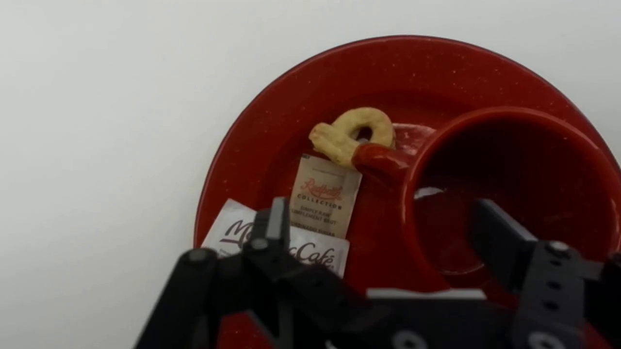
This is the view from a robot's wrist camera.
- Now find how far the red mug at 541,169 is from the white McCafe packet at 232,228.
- 17.4cm
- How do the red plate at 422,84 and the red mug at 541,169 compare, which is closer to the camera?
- the red mug
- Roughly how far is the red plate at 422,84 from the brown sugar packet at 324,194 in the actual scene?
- 9.4cm
